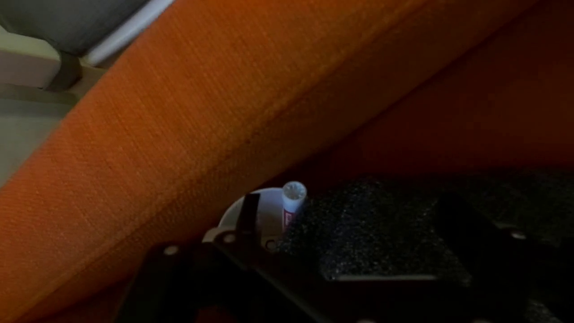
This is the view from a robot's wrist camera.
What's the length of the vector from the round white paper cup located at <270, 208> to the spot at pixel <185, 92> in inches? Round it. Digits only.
5
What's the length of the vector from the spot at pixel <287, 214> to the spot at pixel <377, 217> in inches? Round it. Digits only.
3
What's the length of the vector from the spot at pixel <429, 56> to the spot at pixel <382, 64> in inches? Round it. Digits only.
3
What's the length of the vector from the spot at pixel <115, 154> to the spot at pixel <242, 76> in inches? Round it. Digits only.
3
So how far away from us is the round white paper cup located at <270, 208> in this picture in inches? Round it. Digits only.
11
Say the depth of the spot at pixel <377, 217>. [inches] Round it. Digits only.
8
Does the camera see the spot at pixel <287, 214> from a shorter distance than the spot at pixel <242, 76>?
No
